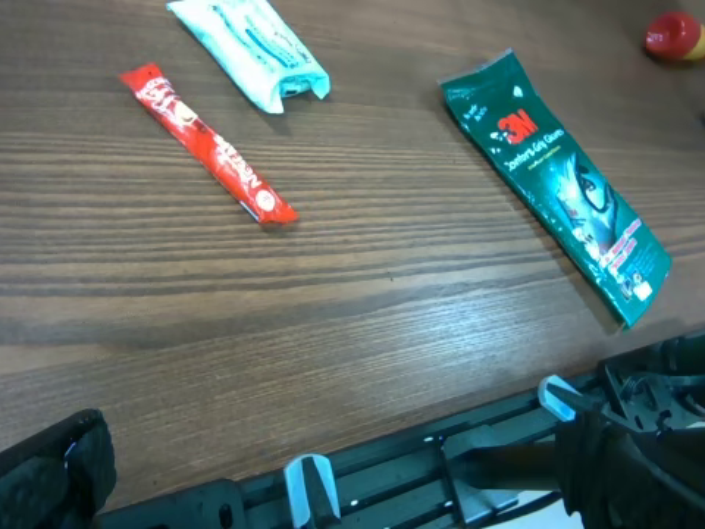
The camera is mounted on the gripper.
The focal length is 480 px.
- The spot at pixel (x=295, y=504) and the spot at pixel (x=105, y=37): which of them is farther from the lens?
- the spot at pixel (x=105, y=37)
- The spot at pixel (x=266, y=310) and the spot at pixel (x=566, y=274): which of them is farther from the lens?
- the spot at pixel (x=566, y=274)
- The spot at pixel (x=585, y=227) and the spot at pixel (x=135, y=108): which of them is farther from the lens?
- the spot at pixel (x=585, y=227)
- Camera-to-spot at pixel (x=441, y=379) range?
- 34.9 cm
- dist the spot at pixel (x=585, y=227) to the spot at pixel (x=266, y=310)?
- 32.7 cm
